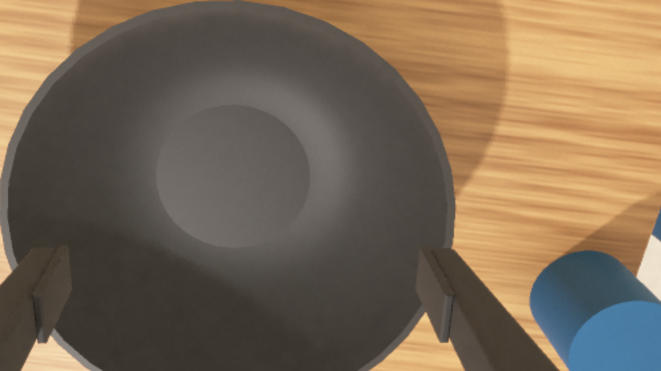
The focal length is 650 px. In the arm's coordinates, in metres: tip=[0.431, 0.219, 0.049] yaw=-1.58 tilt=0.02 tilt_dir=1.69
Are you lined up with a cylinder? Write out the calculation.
Cylinder: pixel (606, 324)
Going straight down, the gripper lands at: (252, 84)
Offset right in the picture ≈ 0.142 m
Offset up in the picture ≈ -0.087 m
Picture right, in the arm's axes = (cos(yaw), sin(yaw)) = (cos(-1.58), sin(-1.58)) = (-0.009, -1.000)
Picture up, in the arm's axes = (-sin(yaw), cos(yaw)) = (1.000, -0.009)
Move = offset right × picture right + offset up × picture up = 0.142 × (-0.009, -1.000) + (-0.087) × (1.000, -0.009) = (-0.088, -0.141) m
Target = tip + move = (0.431, 0.219) + (-0.088, -0.141) = (0.343, 0.078) m
Length of the move = √((-0.088)² + (-0.141)²) = 0.166 m
Lined up (within 0.02 m)? 0.166 ≥ 0.02, so no
